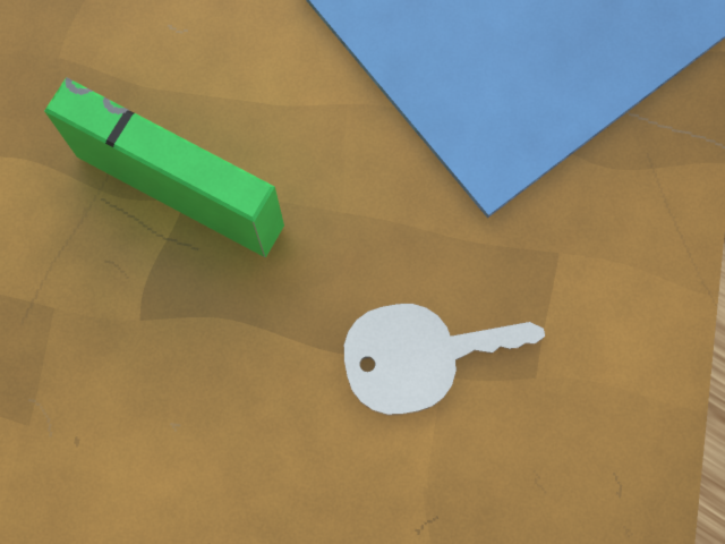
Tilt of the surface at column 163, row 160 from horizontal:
0 deg
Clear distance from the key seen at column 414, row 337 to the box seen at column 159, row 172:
3 centimeters
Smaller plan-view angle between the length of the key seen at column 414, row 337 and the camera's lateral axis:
10 deg
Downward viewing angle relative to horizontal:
76 deg
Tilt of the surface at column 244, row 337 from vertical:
90 deg
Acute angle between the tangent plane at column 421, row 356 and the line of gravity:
90 deg
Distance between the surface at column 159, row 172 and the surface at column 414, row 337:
8 centimeters
